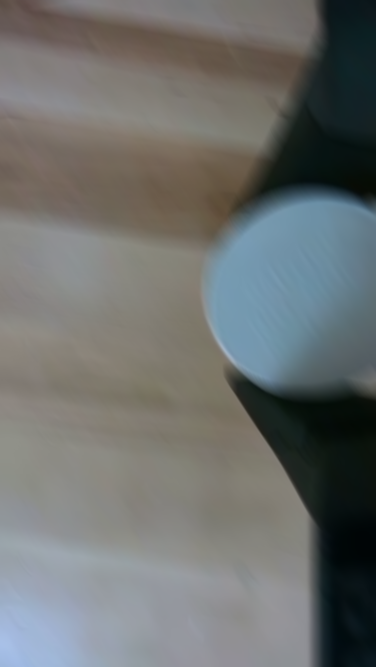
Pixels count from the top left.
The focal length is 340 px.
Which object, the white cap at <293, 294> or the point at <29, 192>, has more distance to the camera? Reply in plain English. the point at <29, 192>
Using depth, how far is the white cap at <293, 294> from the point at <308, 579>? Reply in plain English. Straight line: 13.6 cm.
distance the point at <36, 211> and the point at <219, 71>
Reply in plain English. Around 9.7 cm.
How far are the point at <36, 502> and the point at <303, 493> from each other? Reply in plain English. Roughly 12.8 cm.
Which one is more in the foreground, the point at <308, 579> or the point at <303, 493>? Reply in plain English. That's the point at <303, 493>.
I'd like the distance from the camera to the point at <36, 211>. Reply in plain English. That's 14.2 cm.
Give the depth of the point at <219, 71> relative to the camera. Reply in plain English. I'd estimate 13.9 cm.
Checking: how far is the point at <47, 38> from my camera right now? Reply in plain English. 14.0 cm.
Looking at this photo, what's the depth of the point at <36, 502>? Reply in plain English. Close to 14.4 cm.
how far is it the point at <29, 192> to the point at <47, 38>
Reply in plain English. Just about 6.4 cm.
